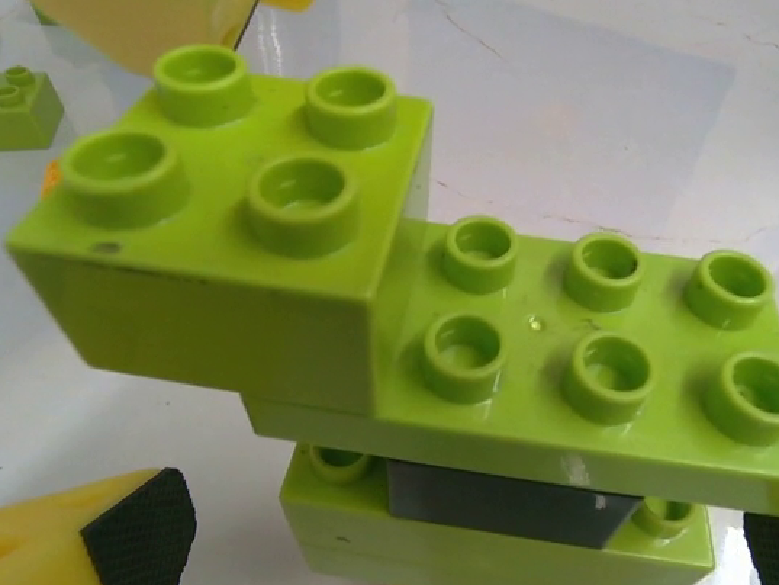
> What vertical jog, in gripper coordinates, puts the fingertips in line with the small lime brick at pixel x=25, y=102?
0.039 m up
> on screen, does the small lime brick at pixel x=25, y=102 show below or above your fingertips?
above
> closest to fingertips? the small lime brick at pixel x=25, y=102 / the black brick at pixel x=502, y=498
the black brick
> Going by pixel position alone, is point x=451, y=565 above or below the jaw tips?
below
